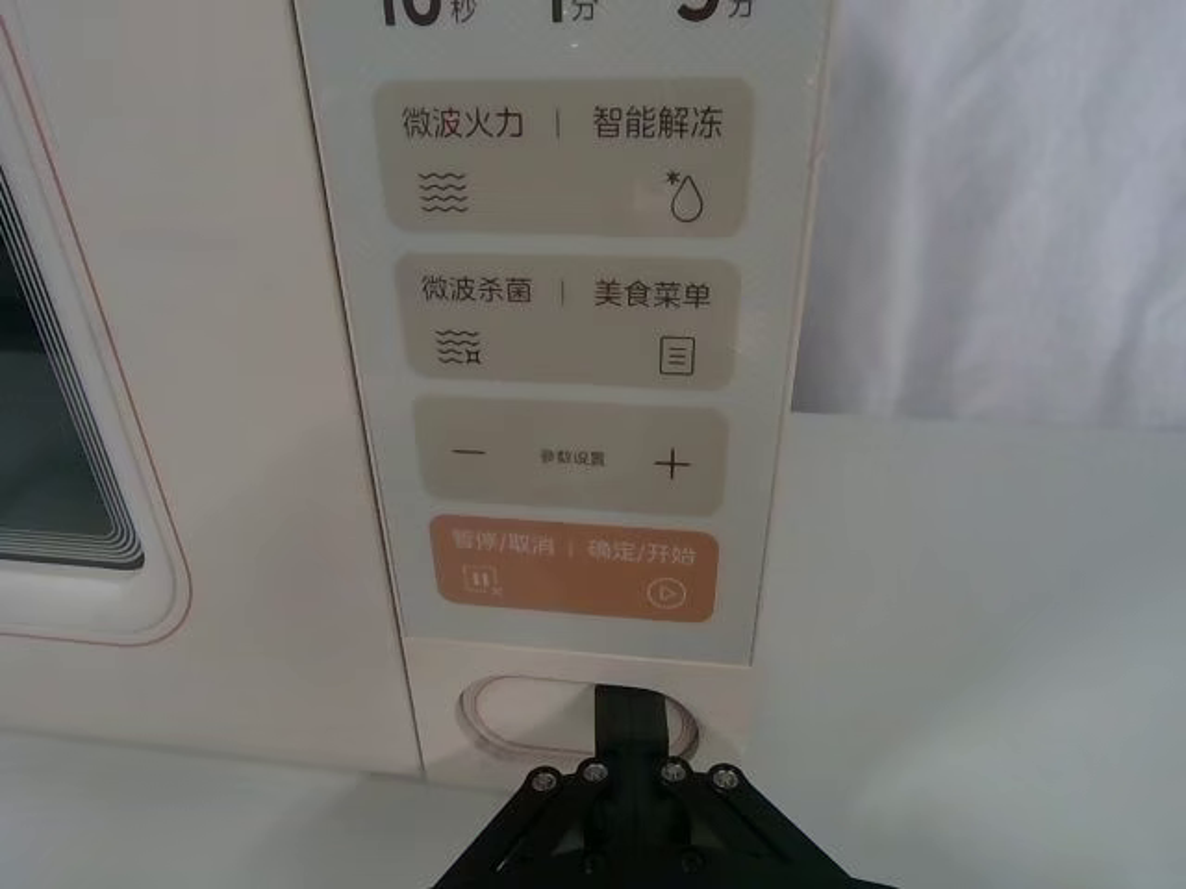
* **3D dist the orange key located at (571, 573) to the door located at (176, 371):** 9 cm
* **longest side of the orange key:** 6 cm
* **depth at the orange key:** 15 cm
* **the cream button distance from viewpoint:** 17 cm
